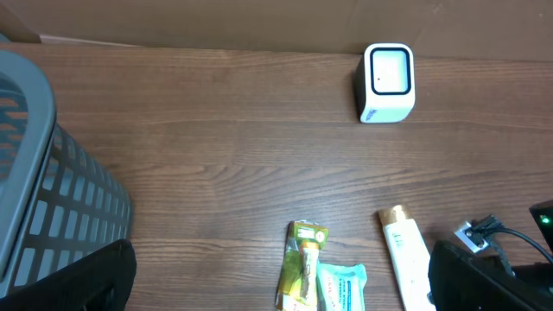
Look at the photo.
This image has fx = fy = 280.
Input: How far off is the teal wipes packet @ (340,280) from the fingertips in each gripper direction (cm)?
Output: Go 9.1 cm right, 26.9 cm down and 21.6 cm forward.
Input: Distance between end-effector fingertips and the grey basket @ (66,208) (cm)?
Output: 25.6 cm.
